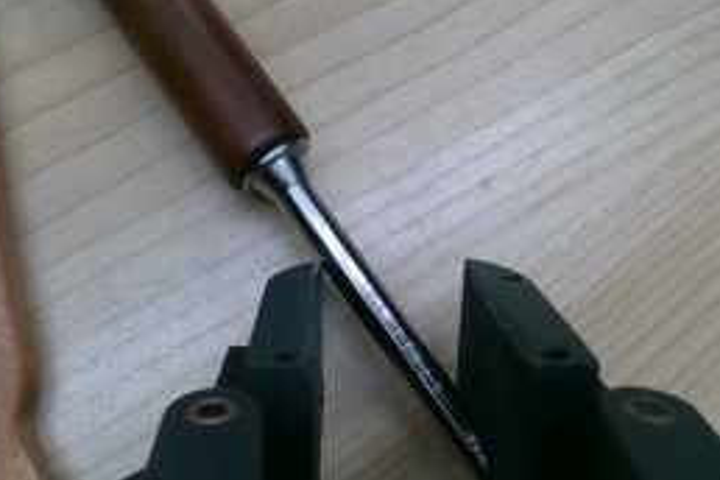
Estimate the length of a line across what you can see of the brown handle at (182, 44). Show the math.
Physical size ≈ 1.6 cm
Edges: (152, 67), (222, 16)
Apparent size = sqrt((222 - 152)^2 + (67 - 16)^2) = 87 px
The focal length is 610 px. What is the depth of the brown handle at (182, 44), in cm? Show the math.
Depth = focal length * physical size / apparent size = 610 * 1.6 / 87 = 11.2 cm
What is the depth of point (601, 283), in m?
0.120
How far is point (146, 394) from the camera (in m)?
0.109
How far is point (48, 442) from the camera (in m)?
0.106
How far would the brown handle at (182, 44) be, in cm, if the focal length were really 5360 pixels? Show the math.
Depth = focal length * physical size / apparent size = 5360 * 1.6 / 87 = 98.6 cm
